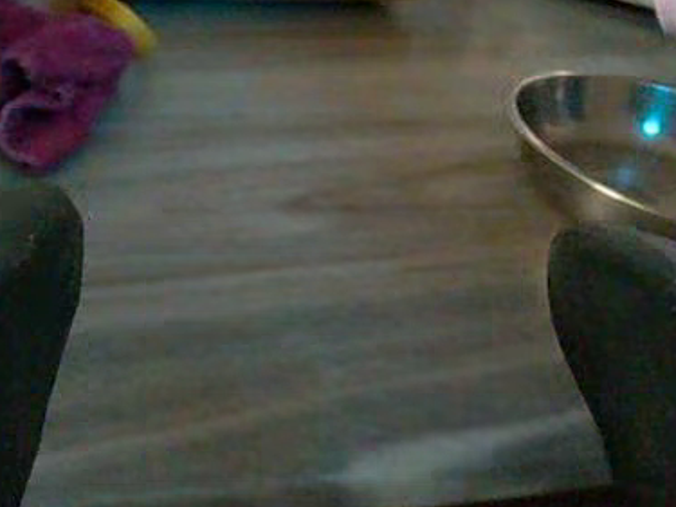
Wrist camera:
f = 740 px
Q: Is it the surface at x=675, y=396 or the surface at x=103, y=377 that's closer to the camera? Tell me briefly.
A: Should be the surface at x=675, y=396.
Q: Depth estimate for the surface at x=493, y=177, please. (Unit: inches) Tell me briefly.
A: Estimated at 12.3 in.
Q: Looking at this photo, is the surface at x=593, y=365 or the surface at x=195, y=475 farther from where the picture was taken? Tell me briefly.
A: The surface at x=195, y=475, I'd say.
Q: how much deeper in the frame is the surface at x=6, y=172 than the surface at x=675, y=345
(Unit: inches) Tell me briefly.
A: The gap is 6.7 in.
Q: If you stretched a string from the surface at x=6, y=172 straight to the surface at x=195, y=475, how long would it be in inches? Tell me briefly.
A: I get 5.6 in.
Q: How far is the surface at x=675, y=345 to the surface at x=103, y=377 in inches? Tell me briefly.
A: I get 5.7 in.
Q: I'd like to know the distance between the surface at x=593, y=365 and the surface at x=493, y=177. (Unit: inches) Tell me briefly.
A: ~8.8 in
